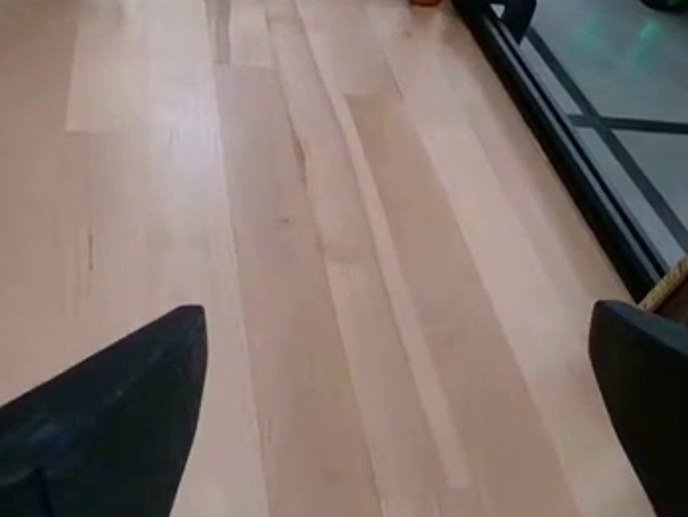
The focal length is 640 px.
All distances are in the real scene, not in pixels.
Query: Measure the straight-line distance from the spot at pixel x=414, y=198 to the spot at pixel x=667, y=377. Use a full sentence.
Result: The spot at pixel x=667, y=377 lies at a distance from the spot at pixel x=414, y=198 of about 329 millimeters.
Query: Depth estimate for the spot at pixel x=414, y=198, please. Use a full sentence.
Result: The spot at pixel x=414, y=198 is at a depth of 412 millimeters.
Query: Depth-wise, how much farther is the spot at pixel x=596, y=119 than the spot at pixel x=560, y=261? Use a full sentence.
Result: The distance from the camera to the spot at pixel x=596, y=119 exceeds that to the spot at pixel x=560, y=261 by 1808 millimeters.
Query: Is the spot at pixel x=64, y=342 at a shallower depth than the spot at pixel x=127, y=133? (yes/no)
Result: yes
